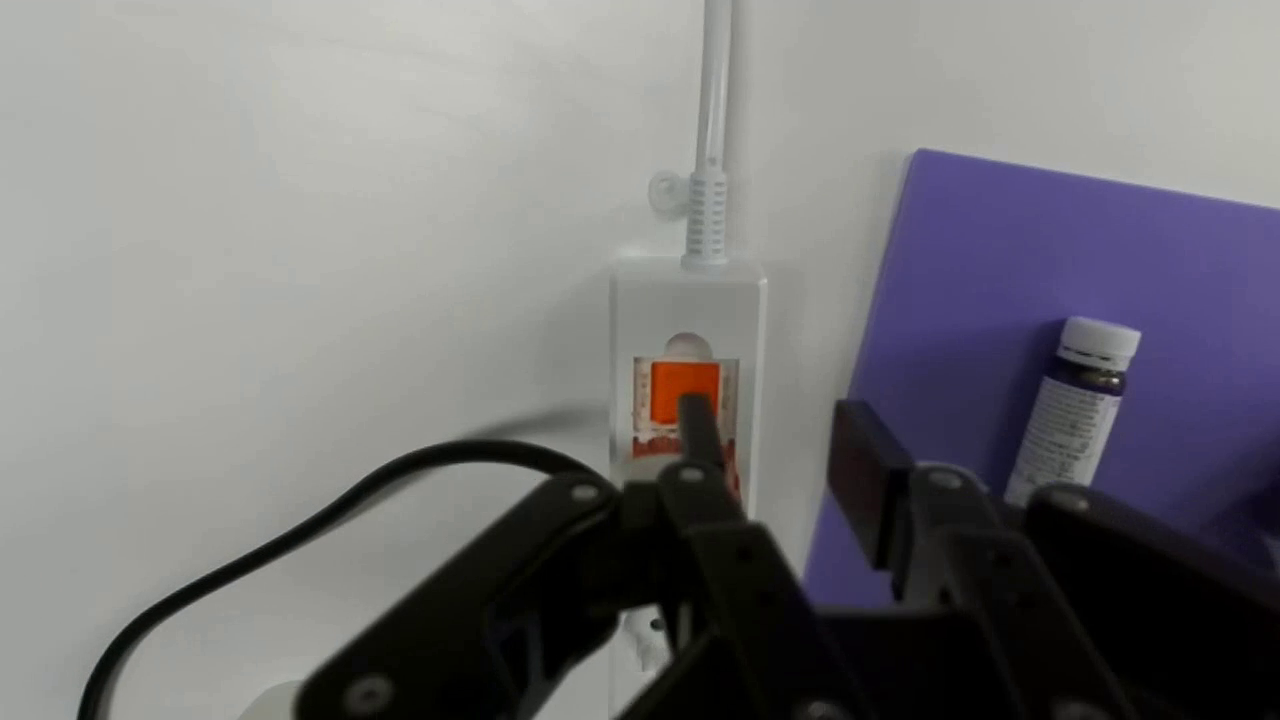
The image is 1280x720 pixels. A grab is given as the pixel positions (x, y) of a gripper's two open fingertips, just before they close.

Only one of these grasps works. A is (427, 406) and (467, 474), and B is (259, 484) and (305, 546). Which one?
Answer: A

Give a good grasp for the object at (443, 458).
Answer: [[392, 416], [433, 489]]

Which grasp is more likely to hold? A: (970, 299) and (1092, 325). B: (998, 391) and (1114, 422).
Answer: B

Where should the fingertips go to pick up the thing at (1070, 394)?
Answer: [[967, 385], [1146, 424]]

